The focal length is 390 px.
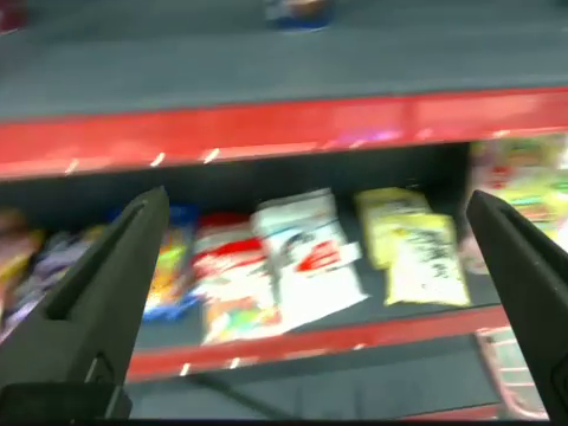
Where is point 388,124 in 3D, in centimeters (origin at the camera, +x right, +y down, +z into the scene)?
(8.7, -7.3, 32.2)

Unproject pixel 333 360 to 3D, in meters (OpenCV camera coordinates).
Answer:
(0.123, 0.371, 0.965)

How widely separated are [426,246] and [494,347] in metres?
0.485

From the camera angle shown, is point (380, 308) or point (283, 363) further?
point (283, 363)

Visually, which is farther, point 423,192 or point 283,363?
point 283,363

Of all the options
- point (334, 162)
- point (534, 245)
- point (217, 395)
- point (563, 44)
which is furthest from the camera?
point (217, 395)

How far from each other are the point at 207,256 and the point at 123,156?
1.214 ft

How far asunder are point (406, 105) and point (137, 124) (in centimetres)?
21.6

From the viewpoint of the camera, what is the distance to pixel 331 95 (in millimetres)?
314

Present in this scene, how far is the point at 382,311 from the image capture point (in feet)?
2.082

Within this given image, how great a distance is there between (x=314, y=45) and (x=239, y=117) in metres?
0.134

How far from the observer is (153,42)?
40.1cm

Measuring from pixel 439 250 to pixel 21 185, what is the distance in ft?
2.475

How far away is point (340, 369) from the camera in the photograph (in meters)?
0.953

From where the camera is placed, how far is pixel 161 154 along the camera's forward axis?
31.0 centimetres

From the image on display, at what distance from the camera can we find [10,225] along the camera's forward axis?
28.89 inches

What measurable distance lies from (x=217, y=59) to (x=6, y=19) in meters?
0.234

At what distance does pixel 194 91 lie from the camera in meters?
0.322

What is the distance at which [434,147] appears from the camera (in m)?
0.747

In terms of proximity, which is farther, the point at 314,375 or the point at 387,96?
the point at 314,375

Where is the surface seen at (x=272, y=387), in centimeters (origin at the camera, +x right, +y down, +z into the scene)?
(-2.7, 42.1, 92.5)

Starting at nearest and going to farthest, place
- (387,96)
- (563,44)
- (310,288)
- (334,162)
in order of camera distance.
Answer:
(387,96) → (563,44) → (310,288) → (334,162)

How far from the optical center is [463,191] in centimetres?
80.2
